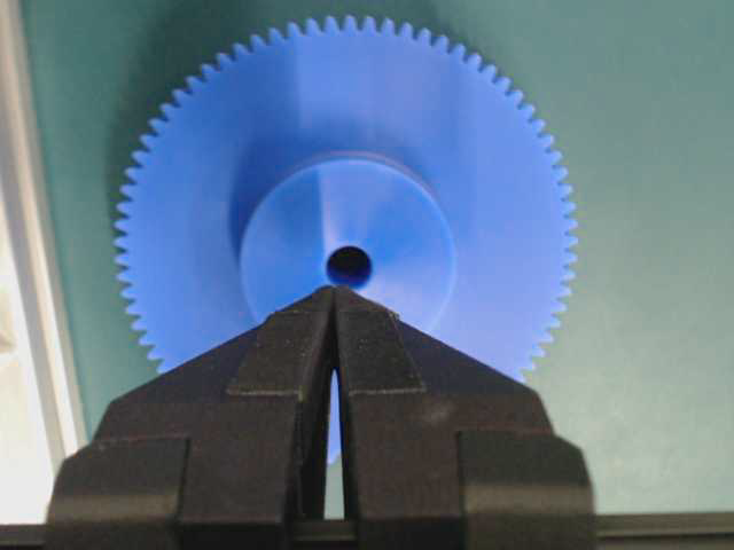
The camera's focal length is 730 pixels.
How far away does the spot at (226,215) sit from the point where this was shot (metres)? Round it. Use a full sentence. The range from the camera to the spot at (226,215) is 0.19 m.
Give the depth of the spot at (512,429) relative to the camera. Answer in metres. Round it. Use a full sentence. From the viewpoint of this photo, the spot at (512,429) is 0.09 m away.
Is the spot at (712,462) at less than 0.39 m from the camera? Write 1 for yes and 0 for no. 1
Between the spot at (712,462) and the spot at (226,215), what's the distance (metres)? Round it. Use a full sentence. The estimated distance from the spot at (226,215) to the spot at (712,462) is 0.17 m.
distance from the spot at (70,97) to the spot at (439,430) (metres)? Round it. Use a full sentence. In the real scene, the spot at (70,97) and the spot at (439,430) are separated by 0.16 m, point to point.
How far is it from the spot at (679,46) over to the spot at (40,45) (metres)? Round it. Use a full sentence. The actual distance between the spot at (679,46) and the spot at (40,45) is close to 0.17 m.
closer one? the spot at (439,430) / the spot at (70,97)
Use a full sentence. Measured from the camera, the closer of the spot at (439,430) and the spot at (70,97) is the spot at (439,430).
